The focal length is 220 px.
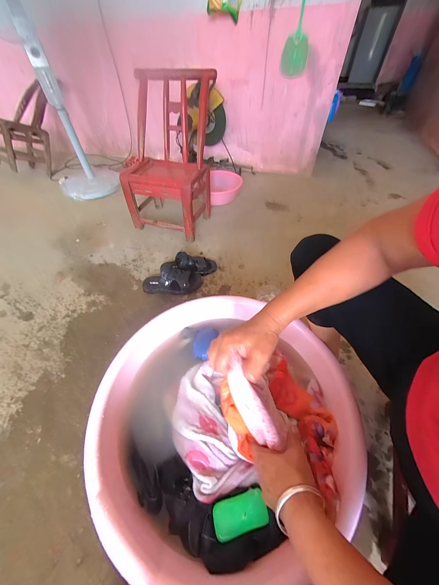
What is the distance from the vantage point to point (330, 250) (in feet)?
1.152

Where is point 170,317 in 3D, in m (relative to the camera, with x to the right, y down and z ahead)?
(-0.147, 0.077, 0.653)

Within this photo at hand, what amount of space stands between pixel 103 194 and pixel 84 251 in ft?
1.778

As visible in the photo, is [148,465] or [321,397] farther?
[321,397]

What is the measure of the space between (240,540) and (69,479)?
1.548ft

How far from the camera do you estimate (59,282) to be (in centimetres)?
101.7

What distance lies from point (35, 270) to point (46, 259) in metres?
0.079

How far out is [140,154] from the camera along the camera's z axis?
112.6cm

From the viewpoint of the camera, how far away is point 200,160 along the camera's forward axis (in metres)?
1.064

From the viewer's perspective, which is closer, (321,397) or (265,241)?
(321,397)

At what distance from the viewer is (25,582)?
46.6 cm

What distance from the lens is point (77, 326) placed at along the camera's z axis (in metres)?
0.866

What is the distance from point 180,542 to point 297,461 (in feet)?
0.978

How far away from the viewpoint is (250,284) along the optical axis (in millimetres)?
964

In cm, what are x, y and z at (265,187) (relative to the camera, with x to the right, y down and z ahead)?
(32.1, -72.8, 150.4)

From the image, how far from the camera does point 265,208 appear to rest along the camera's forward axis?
1419 mm

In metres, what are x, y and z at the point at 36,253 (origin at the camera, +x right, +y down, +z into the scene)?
(-0.958, -0.206, 1.136)

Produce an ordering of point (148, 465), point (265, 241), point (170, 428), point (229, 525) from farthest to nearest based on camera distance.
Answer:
point (265, 241), point (170, 428), point (148, 465), point (229, 525)

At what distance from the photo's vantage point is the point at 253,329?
32.6 cm

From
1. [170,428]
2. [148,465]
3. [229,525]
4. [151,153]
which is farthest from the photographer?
[151,153]

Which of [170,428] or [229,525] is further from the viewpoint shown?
[170,428]

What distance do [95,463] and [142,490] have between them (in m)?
0.107

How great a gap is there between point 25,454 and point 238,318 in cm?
70.6
